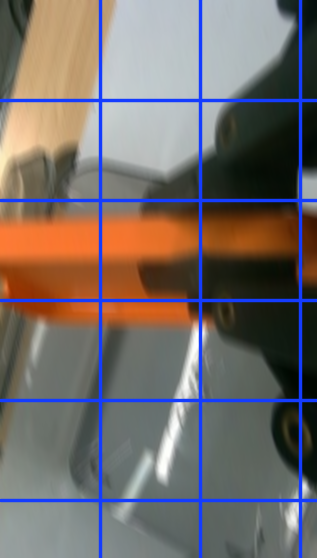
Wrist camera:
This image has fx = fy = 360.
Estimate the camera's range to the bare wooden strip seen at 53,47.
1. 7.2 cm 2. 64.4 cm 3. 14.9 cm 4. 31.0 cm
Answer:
4
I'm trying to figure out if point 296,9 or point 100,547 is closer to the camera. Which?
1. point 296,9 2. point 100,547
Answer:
1
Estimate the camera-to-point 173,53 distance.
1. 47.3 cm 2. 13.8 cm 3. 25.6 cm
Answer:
3
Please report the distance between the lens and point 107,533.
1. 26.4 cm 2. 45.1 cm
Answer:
1
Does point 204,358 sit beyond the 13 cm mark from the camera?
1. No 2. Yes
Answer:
2
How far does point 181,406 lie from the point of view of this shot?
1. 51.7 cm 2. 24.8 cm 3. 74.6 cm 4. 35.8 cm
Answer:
2
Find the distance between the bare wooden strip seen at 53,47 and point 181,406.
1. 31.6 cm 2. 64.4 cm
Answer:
1
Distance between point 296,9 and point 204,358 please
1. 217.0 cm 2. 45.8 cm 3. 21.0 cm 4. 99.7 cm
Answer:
3
